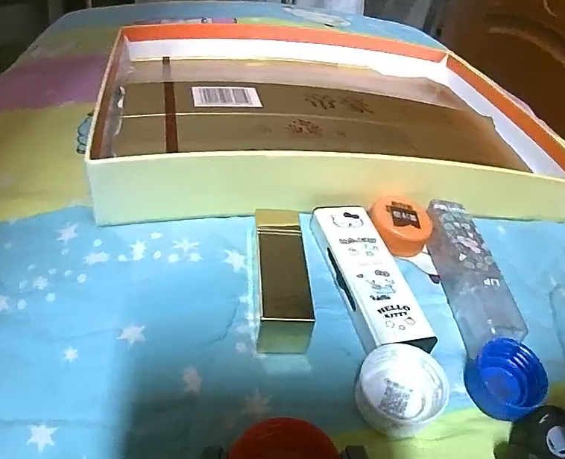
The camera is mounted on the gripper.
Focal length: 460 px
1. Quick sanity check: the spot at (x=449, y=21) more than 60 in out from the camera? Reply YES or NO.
NO
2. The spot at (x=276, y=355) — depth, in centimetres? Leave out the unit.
15.1
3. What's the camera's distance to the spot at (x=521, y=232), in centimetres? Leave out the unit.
23.6
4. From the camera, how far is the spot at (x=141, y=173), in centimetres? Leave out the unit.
17.8
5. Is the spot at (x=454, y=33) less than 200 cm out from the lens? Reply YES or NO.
YES
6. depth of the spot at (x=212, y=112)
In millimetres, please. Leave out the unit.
272
